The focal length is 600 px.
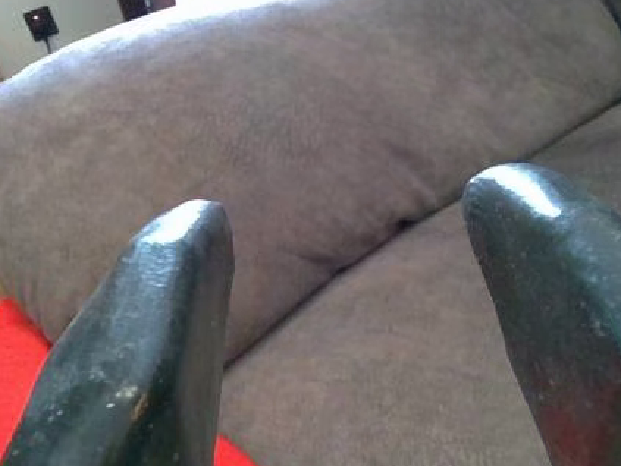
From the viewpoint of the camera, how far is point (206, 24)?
0.436 m

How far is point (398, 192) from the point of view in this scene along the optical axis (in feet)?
1.381

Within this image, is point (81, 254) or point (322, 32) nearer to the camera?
point (81, 254)

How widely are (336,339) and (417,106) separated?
0.617 ft

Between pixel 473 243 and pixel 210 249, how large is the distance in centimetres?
4.8

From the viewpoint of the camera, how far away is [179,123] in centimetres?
37.4

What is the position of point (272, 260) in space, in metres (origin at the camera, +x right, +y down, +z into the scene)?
(-0.025, 0.017, 0.371)

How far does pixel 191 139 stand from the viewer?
37.0 centimetres

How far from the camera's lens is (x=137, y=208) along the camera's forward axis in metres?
0.346

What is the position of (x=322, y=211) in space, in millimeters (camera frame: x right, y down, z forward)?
(7, -14, 389)

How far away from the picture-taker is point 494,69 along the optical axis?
48.2 cm

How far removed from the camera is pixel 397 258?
1.321ft

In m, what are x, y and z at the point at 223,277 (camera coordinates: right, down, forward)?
(-0.013, 0.007, 0.089)

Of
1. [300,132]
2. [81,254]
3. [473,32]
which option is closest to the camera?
[81,254]

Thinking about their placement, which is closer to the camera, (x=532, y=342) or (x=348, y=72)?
(x=532, y=342)

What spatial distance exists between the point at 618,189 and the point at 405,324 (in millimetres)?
190

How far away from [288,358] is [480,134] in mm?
235

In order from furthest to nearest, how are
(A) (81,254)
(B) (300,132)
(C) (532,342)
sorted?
(B) (300,132), (A) (81,254), (C) (532,342)

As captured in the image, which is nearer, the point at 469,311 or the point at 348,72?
the point at 469,311

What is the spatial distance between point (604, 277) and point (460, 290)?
12.01 inches

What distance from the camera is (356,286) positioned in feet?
1.279

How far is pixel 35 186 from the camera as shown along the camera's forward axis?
0.349m

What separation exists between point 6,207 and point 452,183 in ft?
1.007
